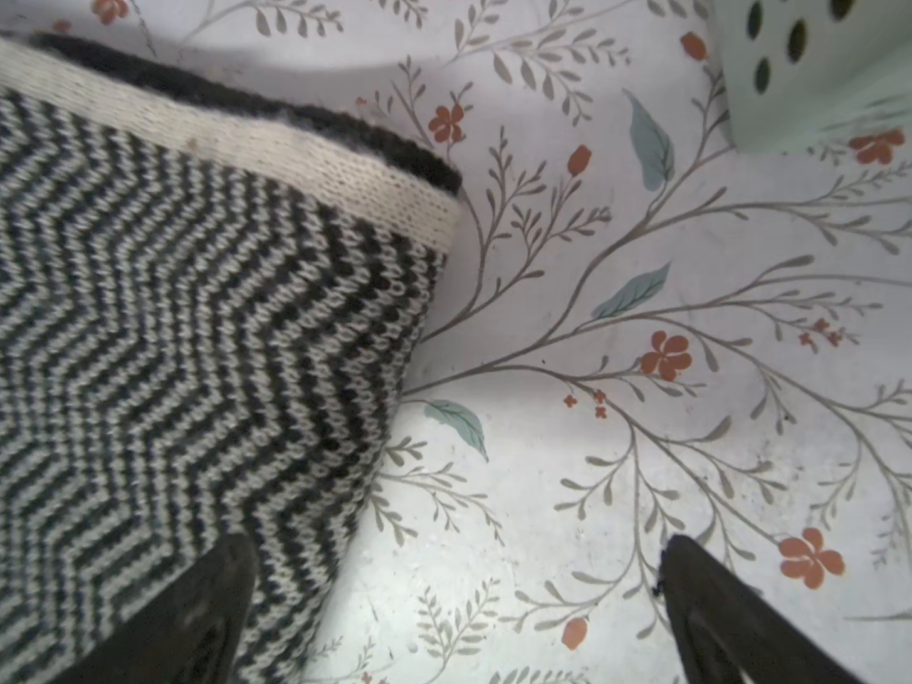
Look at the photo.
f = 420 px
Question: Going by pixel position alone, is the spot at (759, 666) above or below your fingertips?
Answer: Below

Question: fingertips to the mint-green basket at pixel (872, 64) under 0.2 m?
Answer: Yes

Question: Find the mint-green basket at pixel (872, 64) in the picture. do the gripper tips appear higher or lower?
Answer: Lower

